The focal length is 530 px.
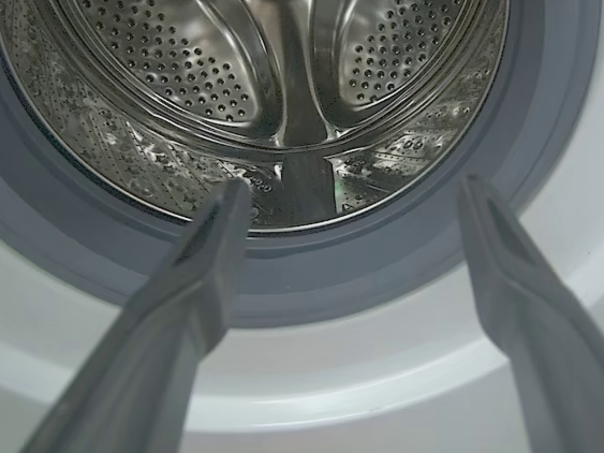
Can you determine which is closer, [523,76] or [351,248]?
[523,76]

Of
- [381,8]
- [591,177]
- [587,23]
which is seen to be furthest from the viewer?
[381,8]

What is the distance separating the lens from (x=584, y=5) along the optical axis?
22.6cm

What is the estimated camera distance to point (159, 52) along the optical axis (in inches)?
25.30

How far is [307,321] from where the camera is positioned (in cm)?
35.3

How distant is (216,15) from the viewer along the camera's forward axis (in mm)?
602

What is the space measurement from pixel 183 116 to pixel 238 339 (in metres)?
0.40

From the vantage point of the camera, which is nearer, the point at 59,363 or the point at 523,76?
the point at 523,76

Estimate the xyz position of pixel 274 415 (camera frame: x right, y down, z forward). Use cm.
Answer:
(-1.8, 13.1, 39.1)

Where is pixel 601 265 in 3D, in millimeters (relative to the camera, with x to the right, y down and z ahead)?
(186, 26, 317)

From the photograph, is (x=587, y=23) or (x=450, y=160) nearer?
(x=587, y=23)

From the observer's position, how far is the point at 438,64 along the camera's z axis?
24.81 inches

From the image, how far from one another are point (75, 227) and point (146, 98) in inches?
15.18

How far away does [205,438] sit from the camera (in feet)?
1.30

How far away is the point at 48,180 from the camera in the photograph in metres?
0.34

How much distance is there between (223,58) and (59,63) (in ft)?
0.58

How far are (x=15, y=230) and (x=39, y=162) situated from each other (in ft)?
0.17

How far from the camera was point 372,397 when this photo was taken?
38.6cm

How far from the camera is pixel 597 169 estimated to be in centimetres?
28.6

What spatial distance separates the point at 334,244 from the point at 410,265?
0.07 metres

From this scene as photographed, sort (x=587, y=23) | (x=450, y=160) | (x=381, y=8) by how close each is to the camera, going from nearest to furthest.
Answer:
(x=587, y=23), (x=450, y=160), (x=381, y=8)

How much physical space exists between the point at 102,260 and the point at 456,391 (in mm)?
246

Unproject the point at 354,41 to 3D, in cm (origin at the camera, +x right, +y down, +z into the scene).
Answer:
(6.2, -22.3, 61.8)
